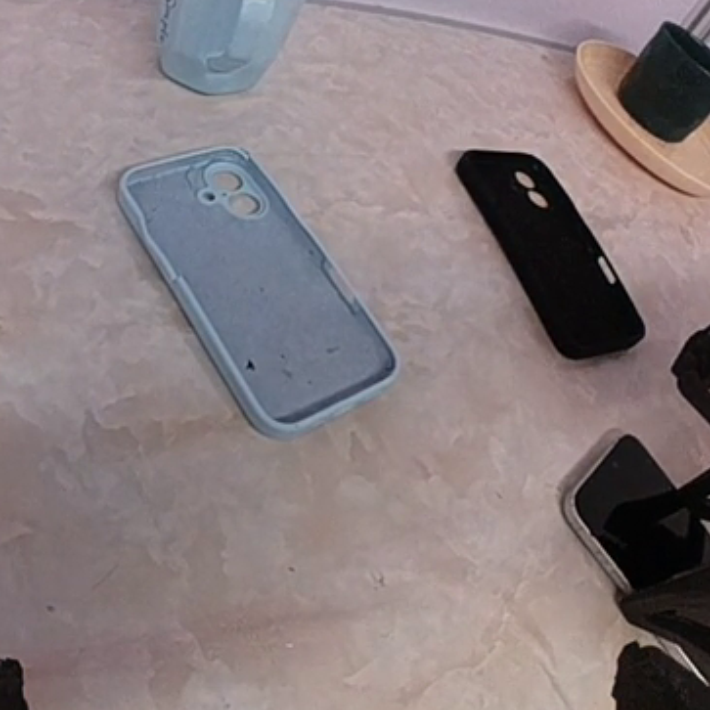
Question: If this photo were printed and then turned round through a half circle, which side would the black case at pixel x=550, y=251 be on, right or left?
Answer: Left.

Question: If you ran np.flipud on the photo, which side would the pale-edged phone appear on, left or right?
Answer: Right.

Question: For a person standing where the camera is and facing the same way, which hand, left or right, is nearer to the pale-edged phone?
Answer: Right.

